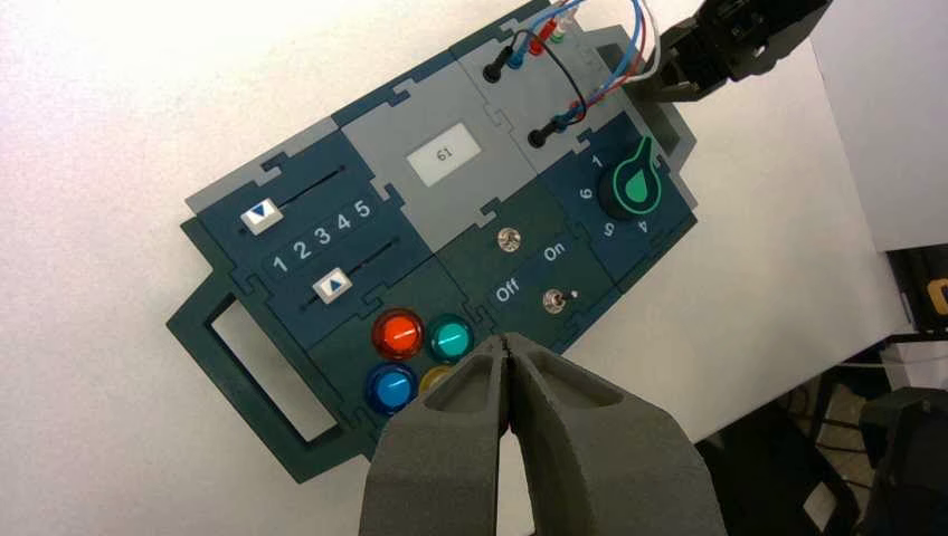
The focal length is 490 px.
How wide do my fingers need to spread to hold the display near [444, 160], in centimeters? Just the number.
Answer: 2.5
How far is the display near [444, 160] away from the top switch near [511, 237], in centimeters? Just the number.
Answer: 7.0
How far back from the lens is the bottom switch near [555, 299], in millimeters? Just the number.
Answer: 341
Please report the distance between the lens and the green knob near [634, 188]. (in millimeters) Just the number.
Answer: 351
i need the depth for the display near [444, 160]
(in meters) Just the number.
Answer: 0.328
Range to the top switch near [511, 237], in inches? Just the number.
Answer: 13.3
